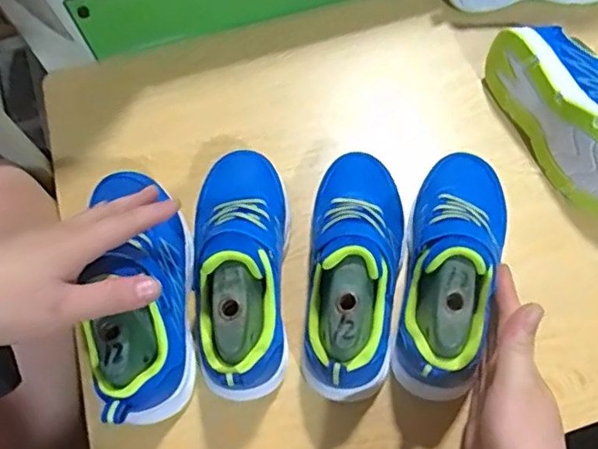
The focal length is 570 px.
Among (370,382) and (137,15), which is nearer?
(370,382)

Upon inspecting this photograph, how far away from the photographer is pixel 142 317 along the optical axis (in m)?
0.424

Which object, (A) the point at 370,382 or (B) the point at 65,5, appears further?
(B) the point at 65,5

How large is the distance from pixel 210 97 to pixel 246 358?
0.284 meters

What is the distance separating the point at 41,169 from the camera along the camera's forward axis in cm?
53.0

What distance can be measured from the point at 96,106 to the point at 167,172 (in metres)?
0.108

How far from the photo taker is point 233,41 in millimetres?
600

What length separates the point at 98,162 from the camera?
0.553m

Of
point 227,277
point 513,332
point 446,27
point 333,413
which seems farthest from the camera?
point 446,27

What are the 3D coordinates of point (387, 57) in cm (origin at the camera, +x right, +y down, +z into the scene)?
(9.1, -17.1, 57.9)

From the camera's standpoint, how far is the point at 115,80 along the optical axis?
0.590 meters

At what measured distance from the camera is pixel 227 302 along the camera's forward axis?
396mm

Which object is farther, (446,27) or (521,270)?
(446,27)

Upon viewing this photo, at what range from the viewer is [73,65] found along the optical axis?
23.30 inches

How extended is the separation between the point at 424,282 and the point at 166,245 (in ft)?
0.688

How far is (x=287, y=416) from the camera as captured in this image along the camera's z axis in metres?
0.446

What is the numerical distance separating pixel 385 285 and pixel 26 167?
0.331 meters

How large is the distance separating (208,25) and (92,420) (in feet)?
1.285

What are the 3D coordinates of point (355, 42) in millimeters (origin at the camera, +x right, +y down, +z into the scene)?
(59, -190, 595)

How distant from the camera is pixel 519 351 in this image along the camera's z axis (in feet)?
1.151

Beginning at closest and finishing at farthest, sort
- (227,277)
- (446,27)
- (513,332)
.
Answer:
(513,332), (227,277), (446,27)

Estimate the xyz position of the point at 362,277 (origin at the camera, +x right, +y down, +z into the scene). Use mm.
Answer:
(45, 37, 398)

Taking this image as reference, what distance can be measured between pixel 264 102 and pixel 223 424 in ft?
0.991
